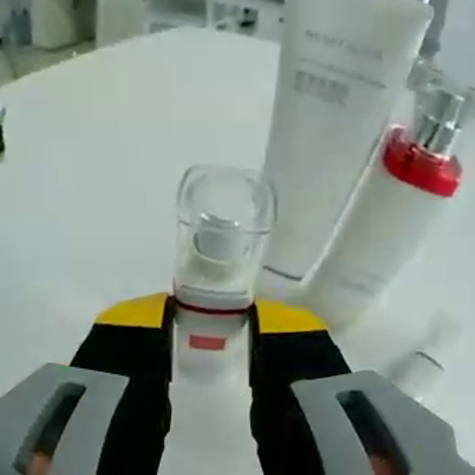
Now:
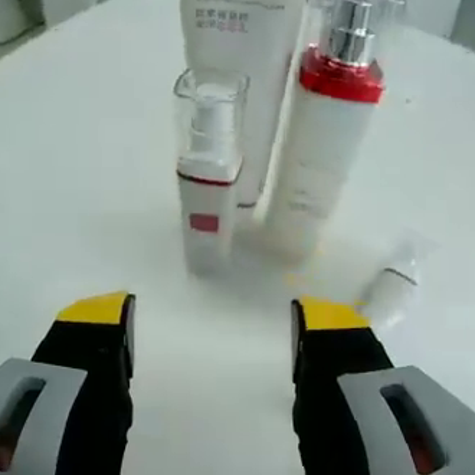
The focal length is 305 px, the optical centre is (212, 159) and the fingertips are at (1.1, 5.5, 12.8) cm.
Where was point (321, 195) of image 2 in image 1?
[374, 274]
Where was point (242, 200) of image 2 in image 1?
[290, 273]
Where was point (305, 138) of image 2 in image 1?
[372, 218]
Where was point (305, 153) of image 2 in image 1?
[369, 232]
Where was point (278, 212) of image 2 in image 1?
[326, 286]
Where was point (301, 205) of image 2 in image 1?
[351, 282]
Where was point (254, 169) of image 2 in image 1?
[313, 242]
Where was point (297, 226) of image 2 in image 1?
[342, 302]
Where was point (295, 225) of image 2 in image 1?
[341, 300]
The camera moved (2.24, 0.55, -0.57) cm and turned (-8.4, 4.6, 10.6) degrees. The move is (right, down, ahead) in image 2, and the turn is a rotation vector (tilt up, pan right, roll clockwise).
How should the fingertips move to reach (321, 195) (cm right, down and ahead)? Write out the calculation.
In image 1: (374, 274)
Lens distortion: too large to triangulate
Estimated depth ≈ 15.2 cm
Right of the camera ≈ 5.7 cm
Down from the camera ≈ 1.8 cm
Offset = (right, down, depth) - fingertips = (5.7, 1.8, 15.2) - (1.1, 5.5, 12.8) = (4.6, -3.7, 2.4) cm
Is that point where the fingertips would close? no
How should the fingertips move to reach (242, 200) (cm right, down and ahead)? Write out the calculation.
In image 1: (290, 273)
Lens distortion: too large to triangulate
Estimated depth ≈ 18.0 cm
Right of the camera = (x - centre x) × depth / focal length = (242 - 212) × 18.0 / 305 = 1.8 cm
Down from the camera = (y - centre y) × depth / focal length = (200 - 159) × 18.0 / 305 = 2.4 cm
Offset = (right, down, depth) - fingertips = (1.8, 2.4, 18.0) - (1.1, 5.5, 12.8) = (0.7, -3.1, 5.2) cm
Is that point where the fingertips would close? no
